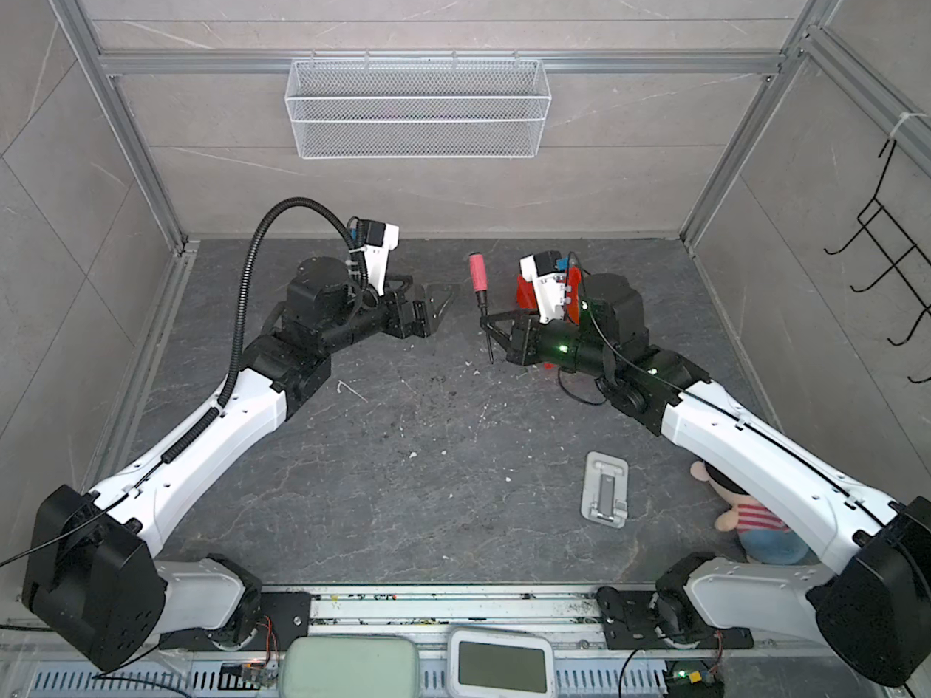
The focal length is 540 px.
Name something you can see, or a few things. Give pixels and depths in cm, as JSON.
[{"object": "black wire hook rack", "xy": [876, 225], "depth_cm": 78.9}, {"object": "clear plastic holder", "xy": [604, 496], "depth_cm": 84.8}]
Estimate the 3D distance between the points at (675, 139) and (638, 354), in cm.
66.8
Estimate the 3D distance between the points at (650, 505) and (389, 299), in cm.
56.6
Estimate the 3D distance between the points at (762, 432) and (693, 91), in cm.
73.0
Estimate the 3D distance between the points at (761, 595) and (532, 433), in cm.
42.3
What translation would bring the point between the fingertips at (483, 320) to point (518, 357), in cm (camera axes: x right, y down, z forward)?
3.1, 3.9, -9.5
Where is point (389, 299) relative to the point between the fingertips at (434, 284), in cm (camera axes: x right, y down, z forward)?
-5.8, 1.9, -8.9
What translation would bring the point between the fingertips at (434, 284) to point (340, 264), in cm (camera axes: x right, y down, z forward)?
-11.0, -2.2, -14.6
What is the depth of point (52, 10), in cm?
84.9
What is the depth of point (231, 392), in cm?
52.7
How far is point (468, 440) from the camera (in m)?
0.925
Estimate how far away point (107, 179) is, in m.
1.005
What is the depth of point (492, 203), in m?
1.201
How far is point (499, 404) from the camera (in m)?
0.968
